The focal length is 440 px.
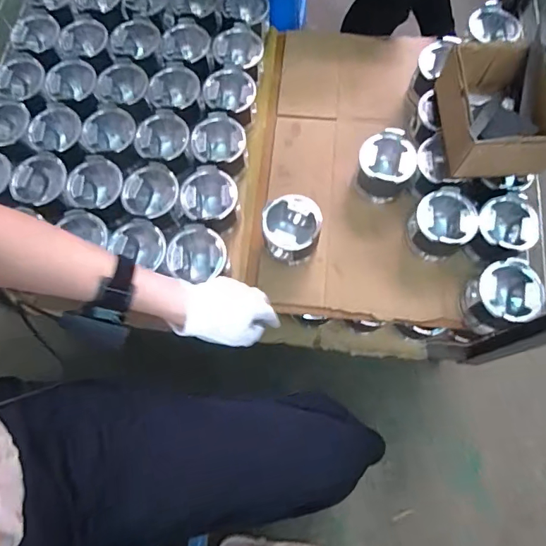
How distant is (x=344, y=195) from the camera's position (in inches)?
33.38

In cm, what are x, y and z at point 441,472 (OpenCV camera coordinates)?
(38.0, 45.1, 98.6)

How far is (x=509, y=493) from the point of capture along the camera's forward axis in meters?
0.94

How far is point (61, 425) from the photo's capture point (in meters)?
0.44

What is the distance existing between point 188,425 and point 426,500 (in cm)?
73.5

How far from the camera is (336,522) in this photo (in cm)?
96.3

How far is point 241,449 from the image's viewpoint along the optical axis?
0.50 meters

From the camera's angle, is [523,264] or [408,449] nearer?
[523,264]

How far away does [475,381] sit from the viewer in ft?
3.38

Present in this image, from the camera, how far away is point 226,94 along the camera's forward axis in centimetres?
86.0

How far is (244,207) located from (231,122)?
0.15 meters

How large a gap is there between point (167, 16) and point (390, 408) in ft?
3.34

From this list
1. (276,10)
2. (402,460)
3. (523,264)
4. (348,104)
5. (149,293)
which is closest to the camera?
(149,293)

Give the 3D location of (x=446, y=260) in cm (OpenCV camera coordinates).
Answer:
(31.8, -2.3, 80.1)

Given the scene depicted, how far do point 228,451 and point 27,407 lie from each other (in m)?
0.21

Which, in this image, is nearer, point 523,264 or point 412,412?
point 523,264

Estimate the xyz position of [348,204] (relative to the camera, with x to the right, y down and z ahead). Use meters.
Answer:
(0.145, -0.133, 0.845)

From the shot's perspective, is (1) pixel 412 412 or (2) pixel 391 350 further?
(1) pixel 412 412

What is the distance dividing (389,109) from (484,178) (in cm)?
26.5

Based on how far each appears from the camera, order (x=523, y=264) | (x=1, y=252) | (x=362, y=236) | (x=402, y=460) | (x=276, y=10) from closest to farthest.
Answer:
(x=1, y=252) < (x=523, y=264) < (x=362, y=236) < (x=402, y=460) < (x=276, y=10)

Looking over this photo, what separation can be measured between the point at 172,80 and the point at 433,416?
36.82 inches

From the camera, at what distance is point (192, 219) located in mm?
737

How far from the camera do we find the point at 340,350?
2.852 feet
